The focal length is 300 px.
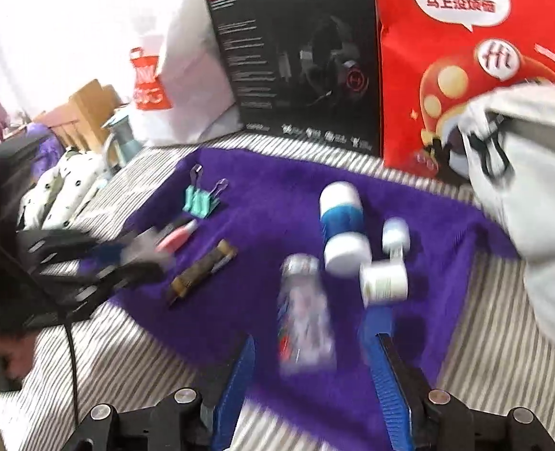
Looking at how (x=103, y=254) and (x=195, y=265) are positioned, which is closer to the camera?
(x=103, y=254)

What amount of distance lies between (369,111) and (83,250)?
305 mm

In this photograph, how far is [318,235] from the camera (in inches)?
10.47

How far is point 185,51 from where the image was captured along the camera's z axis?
320mm

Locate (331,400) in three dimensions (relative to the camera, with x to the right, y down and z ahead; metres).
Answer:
(0.034, 0.117, 0.169)

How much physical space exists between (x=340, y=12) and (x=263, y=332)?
294 mm

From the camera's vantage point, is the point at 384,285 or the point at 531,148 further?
the point at 384,285

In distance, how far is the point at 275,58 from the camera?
305mm

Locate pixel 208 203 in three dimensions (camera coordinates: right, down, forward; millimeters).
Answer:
(-76, -25, 319)

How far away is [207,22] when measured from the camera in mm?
304

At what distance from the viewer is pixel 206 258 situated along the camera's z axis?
0.887 feet

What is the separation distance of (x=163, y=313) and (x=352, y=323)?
17.0 centimetres

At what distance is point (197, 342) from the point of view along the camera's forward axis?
225 millimetres

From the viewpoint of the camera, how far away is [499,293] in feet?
0.617

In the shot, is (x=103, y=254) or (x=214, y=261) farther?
(x=214, y=261)

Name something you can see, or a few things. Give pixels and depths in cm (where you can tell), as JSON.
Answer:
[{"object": "small white bottle", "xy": [383, 279], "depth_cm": 19.3}, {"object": "brown-gold bar", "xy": [206, 274], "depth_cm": 26.1}, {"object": "clear bottle", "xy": [304, 312]}, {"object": "black headset box", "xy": [302, 59], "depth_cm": 28.7}, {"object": "red bag", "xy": [498, 49], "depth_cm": 14.5}]

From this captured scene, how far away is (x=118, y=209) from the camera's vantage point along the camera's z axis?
40.7 cm

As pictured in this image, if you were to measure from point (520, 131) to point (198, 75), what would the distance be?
36.8cm
